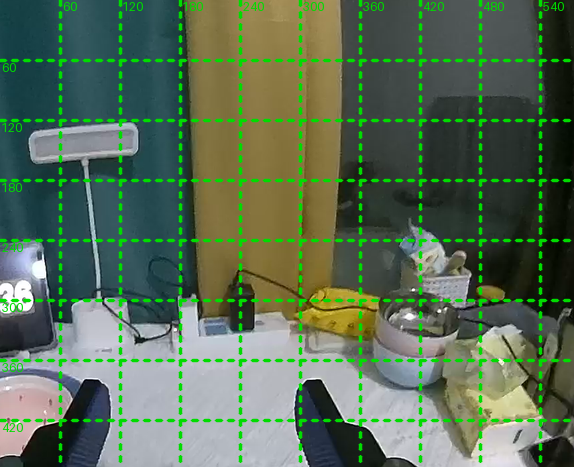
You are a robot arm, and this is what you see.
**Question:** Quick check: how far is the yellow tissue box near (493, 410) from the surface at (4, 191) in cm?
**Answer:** 78.2 cm.

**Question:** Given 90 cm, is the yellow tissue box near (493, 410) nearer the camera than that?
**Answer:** Yes.

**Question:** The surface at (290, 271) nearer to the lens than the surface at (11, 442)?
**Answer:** No.

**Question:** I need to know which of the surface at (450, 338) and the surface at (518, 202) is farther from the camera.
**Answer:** The surface at (518, 202).

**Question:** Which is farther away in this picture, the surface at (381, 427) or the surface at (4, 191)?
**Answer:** The surface at (4, 191).

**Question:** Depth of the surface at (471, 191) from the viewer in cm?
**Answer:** 112.1 cm.

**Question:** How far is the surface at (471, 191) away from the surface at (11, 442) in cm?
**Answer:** 120.1 cm.

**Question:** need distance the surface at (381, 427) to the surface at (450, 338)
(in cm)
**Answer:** 13.8 cm.

